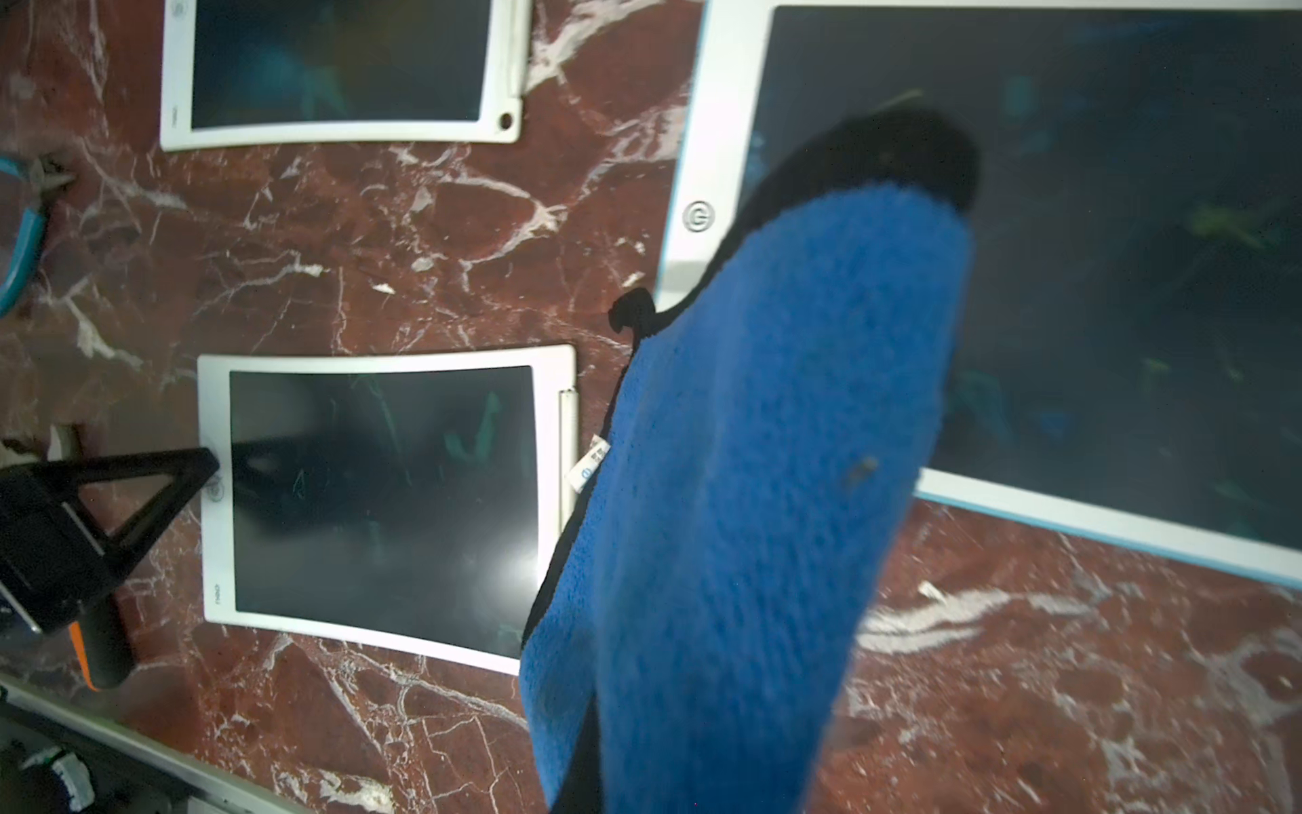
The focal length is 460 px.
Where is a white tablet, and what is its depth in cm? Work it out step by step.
Pixel: (390, 498)
Opposite edges: (386, 356), (393, 648)
Span in pixels = √((393 − 386)² + (648 − 356)²) = 292 px
Physical span ≈ 15.3 cm
Depth = focal length × physical span ÷ span in pixels = 460 × 15.3 ÷ 292 = 24.1 cm
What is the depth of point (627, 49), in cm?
21.6
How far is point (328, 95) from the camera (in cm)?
25.4
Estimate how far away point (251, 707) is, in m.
0.288
